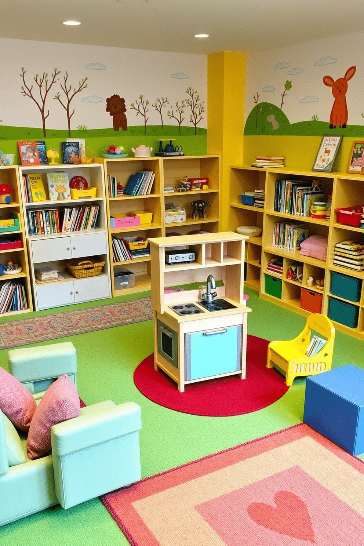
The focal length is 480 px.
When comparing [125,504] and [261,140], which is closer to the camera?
[125,504]

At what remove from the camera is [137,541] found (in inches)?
88.7

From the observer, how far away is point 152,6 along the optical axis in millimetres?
3592

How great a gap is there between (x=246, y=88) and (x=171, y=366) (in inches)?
148

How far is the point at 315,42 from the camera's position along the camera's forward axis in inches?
192

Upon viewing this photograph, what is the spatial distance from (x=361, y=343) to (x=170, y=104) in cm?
351

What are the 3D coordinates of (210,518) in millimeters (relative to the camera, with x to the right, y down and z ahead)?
(141, 1218, 2379)

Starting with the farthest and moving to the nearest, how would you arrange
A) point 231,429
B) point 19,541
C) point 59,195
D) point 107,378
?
point 59,195 > point 107,378 > point 231,429 > point 19,541

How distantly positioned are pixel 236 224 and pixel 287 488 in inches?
157

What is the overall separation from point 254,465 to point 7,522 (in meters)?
1.33

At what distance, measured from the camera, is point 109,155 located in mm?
5262

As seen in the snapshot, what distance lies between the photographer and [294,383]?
365 centimetres

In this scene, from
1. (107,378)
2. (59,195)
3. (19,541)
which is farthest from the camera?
(59,195)

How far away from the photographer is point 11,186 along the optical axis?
503cm

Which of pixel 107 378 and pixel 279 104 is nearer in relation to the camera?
pixel 107 378

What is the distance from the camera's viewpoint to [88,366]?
3930mm

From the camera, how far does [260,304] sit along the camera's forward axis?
5340 mm

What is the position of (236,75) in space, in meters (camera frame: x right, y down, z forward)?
(0.66, -2.36, 5.73)

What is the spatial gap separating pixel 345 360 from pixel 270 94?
10.5ft

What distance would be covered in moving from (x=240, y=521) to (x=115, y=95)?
4.57 m

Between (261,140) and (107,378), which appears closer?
(107,378)

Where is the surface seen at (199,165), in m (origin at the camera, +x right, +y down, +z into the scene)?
(0.22, -1.38, 6.16)

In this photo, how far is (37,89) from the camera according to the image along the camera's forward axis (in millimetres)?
5027
